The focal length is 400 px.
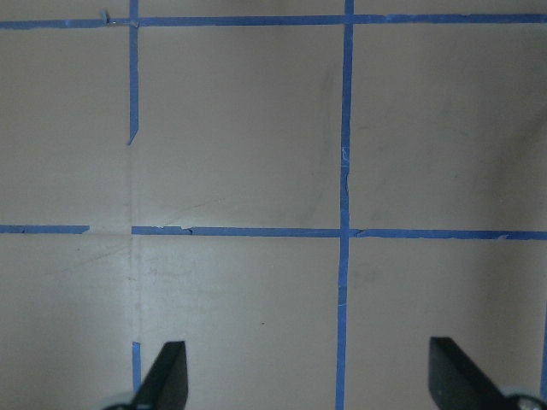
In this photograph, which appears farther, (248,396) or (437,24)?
(248,396)

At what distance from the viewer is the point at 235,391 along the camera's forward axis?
1.581 ft

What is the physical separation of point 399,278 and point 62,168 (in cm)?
41.5

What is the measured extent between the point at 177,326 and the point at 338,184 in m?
0.256

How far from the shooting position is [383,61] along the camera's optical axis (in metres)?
0.441

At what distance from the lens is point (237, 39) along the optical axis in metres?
0.447

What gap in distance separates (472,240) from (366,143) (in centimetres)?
16.4

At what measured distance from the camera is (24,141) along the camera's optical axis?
468 millimetres

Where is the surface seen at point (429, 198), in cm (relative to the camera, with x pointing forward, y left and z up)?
(45.1, -17.5, 0.7)

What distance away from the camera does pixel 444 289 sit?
45.9 centimetres

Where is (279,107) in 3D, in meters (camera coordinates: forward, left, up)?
(0.451, -0.004, 0.111)

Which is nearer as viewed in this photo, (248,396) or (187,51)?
(187,51)

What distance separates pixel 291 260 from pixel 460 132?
0.785ft

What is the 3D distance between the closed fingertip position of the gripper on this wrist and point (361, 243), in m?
0.312

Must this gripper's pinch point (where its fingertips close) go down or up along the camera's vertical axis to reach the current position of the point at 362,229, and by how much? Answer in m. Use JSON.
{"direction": "up", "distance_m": 0.030}

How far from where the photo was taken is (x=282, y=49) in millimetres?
445

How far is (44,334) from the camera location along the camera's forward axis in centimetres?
48.8

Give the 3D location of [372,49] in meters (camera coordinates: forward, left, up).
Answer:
(0.440, -0.107, 0.173)

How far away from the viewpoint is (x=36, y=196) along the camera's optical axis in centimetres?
47.3

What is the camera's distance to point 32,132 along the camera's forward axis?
1.531 ft

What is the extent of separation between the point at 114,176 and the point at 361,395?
0.391m

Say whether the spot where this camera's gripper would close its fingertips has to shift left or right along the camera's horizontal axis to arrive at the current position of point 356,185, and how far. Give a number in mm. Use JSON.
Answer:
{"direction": "right", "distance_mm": 81}

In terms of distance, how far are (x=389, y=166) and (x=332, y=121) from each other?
0.083 meters

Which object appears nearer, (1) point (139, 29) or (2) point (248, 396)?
(1) point (139, 29)

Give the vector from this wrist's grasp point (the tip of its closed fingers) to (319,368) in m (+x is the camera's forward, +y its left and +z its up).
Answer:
(0.314, -0.041, -0.138)
